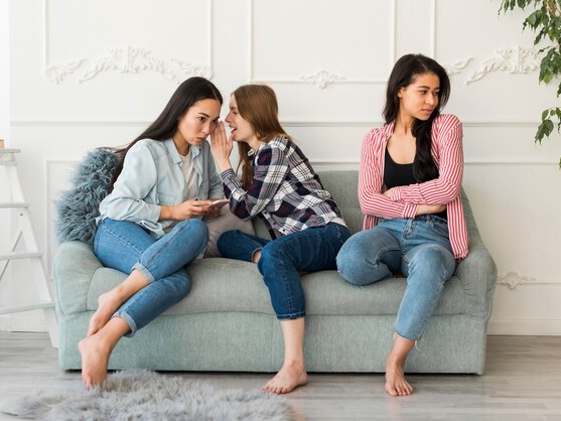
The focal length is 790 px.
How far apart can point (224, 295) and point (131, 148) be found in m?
0.72

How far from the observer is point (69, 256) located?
2921 mm

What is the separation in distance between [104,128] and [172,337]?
131cm

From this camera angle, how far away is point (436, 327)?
2.92 meters

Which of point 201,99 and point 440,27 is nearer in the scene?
point 201,99

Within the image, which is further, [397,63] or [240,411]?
[397,63]

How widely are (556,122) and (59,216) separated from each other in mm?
2337

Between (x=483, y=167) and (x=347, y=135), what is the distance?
669 mm

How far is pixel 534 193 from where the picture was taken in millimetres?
3811

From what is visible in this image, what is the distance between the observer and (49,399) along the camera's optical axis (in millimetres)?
2459

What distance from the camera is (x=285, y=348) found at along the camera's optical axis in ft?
9.23

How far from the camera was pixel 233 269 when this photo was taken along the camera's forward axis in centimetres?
293

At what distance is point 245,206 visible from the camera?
3138mm

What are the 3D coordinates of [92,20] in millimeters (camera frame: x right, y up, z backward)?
(-889, 896, -3731)

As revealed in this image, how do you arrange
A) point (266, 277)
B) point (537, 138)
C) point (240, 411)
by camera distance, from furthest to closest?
point (537, 138) > point (266, 277) > point (240, 411)

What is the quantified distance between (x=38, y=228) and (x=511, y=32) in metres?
2.43

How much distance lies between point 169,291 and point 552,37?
1.99 m

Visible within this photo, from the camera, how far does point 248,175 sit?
10.8ft

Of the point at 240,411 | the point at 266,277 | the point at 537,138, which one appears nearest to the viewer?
the point at 240,411

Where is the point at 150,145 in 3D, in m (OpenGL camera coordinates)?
(-0.51, 0.26, -3.11)

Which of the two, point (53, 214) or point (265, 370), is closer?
point (265, 370)

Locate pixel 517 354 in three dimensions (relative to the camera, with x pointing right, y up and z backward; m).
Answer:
(1.01, -0.61, -3.40)

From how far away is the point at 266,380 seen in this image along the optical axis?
2.87 m
